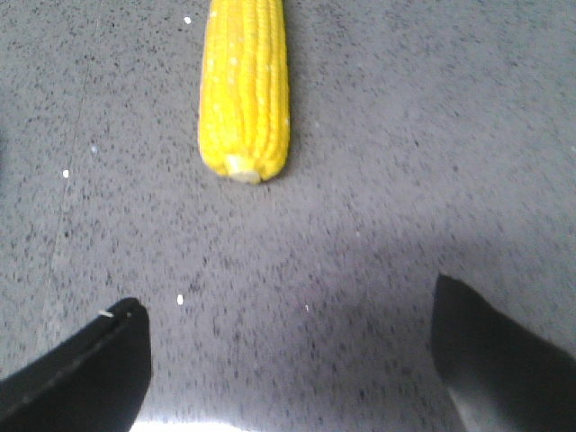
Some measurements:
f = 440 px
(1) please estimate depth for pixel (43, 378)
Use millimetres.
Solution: 77
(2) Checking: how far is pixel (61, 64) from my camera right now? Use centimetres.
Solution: 30.2
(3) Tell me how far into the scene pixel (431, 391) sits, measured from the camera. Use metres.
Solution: 0.231
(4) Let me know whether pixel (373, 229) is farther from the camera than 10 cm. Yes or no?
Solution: yes
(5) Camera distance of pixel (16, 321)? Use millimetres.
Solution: 247
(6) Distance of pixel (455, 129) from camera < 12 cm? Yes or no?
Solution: no
